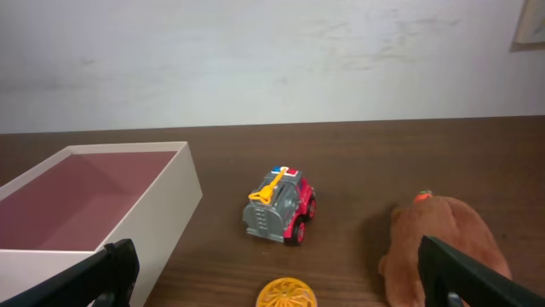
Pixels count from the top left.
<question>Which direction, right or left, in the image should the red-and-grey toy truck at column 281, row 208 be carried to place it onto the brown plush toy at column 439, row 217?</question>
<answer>Right</answer>
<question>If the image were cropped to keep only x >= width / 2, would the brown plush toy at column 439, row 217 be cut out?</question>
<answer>No</answer>
